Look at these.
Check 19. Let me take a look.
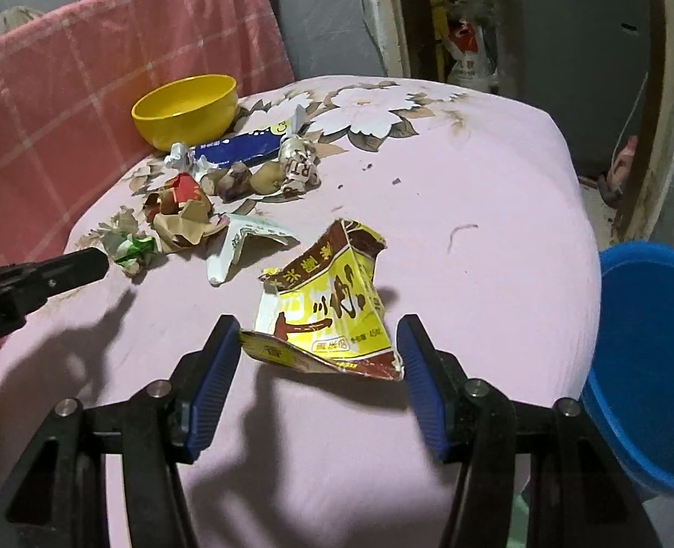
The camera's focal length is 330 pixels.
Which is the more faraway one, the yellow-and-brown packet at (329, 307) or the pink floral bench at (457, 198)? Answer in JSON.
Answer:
{"value": "pink floral bench"}
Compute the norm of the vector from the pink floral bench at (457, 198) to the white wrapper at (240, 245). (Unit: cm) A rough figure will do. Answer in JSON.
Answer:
{"value_cm": 13}
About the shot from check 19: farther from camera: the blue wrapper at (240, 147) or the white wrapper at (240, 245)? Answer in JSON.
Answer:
{"value": "blue wrapper"}
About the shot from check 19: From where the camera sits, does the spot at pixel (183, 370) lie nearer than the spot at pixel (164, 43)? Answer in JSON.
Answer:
{"value": true}
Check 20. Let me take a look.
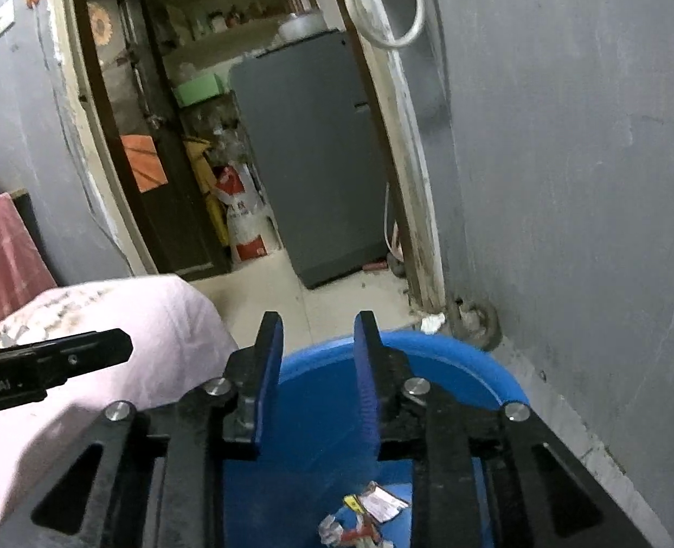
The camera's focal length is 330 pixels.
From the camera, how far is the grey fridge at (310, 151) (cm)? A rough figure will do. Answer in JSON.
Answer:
{"value_cm": 102}
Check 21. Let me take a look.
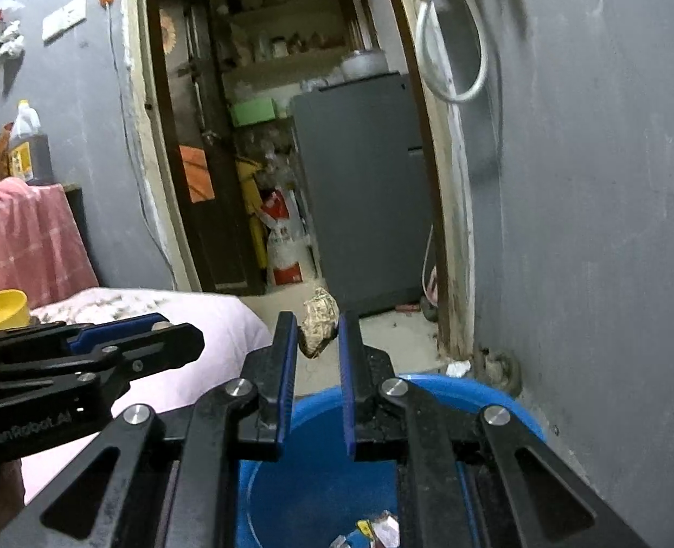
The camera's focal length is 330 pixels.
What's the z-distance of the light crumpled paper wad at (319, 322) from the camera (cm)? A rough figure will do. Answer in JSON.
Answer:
{"value_cm": 13}
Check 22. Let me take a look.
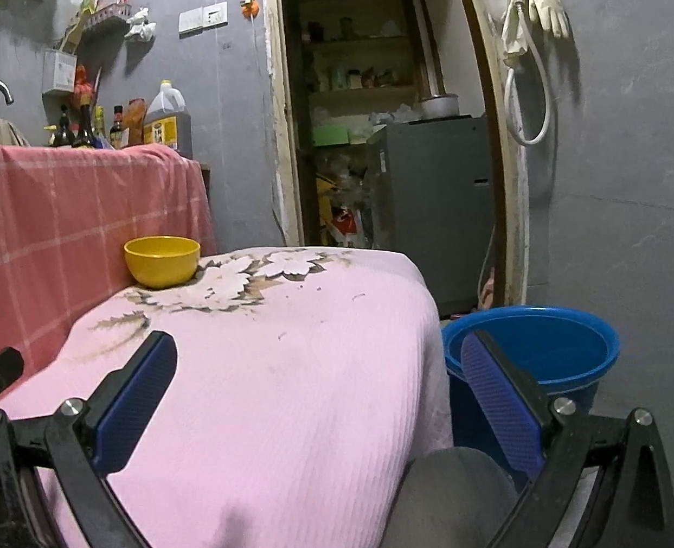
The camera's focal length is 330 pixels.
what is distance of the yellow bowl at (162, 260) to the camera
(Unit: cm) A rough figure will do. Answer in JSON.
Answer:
{"value_cm": 46}
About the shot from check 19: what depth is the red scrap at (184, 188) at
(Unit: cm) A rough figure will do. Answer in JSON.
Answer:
{"value_cm": 20}
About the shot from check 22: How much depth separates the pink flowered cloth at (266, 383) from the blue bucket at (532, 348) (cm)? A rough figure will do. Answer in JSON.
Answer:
{"value_cm": 25}
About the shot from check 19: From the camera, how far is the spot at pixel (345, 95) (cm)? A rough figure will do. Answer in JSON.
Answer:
{"value_cm": 31}
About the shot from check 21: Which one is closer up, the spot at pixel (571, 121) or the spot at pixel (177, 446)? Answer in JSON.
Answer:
{"value": "spot at pixel (177, 446)"}
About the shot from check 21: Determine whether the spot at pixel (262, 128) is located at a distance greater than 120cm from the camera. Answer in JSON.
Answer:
{"value": true}
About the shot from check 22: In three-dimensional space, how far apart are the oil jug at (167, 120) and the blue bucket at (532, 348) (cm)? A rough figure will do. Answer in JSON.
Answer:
{"value_cm": 95}
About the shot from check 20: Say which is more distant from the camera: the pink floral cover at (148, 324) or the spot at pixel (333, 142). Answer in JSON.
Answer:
{"value": "spot at pixel (333, 142)"}
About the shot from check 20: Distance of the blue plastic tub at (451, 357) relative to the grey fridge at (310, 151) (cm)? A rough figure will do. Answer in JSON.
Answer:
{"value_cm": 90}
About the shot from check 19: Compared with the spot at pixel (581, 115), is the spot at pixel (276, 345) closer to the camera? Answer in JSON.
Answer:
{"value": true}
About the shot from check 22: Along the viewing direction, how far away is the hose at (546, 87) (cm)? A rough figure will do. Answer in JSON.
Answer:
{"value_cm": 70}
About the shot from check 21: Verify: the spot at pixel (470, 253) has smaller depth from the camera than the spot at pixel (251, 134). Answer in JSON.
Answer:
{"value": true}
